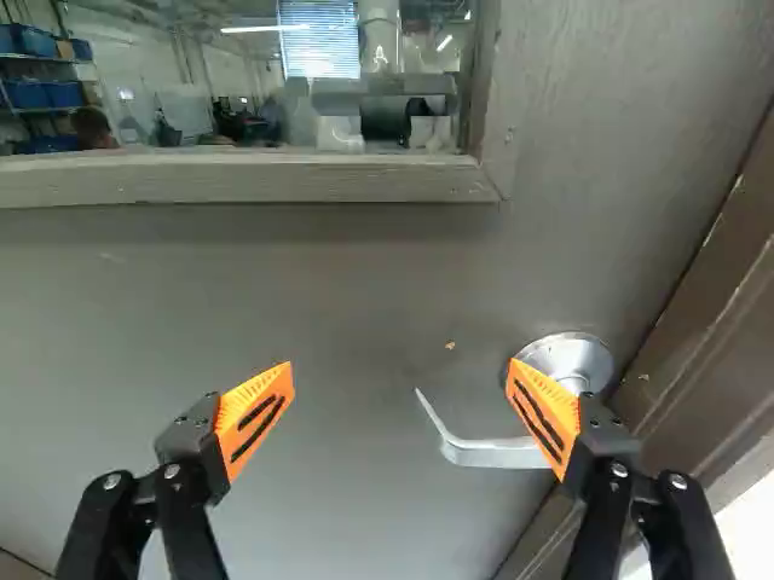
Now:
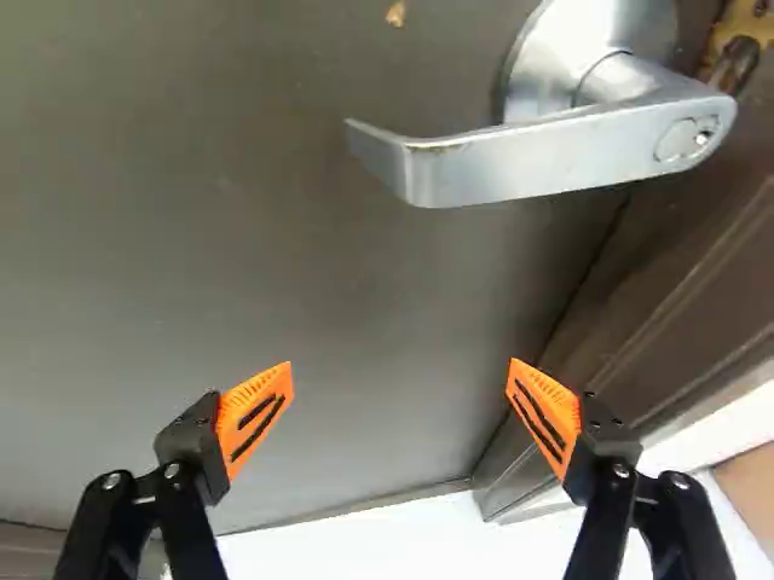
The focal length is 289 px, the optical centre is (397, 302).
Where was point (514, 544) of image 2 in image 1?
out of view
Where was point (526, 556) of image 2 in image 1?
out of view
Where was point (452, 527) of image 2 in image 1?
out of view
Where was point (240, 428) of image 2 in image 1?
on the gripper
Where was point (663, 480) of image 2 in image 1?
on the gripper
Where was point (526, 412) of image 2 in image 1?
on the gripper
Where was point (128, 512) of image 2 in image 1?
on the gripper
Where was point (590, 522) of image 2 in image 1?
on the gripper
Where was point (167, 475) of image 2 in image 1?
on the gripper
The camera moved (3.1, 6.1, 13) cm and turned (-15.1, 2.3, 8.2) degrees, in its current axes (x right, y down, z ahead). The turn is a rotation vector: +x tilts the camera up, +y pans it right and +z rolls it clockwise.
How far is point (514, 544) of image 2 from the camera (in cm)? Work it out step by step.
Same point in image 1: out of view, so can't triangulate
Estimated depth ≈ 81.3 cm
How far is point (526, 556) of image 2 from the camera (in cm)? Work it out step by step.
Same point in image 1: out of view, so can't triangulate
Estimated depth ≈ 79.5 cm
